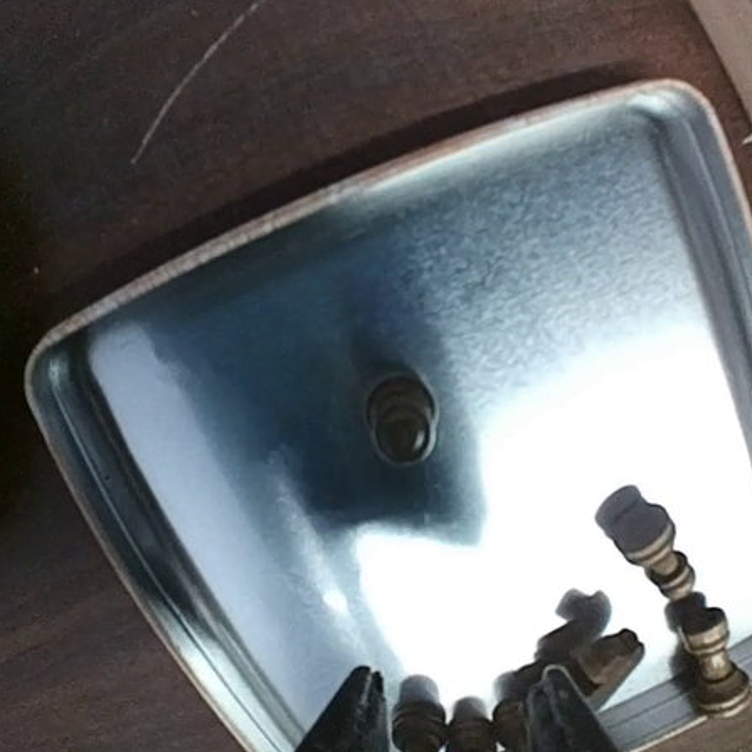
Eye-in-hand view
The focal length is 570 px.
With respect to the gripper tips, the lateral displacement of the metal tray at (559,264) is 2.2 centimetres right.
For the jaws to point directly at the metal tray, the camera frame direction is up.
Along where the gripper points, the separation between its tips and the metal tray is 6.3 centimetres.
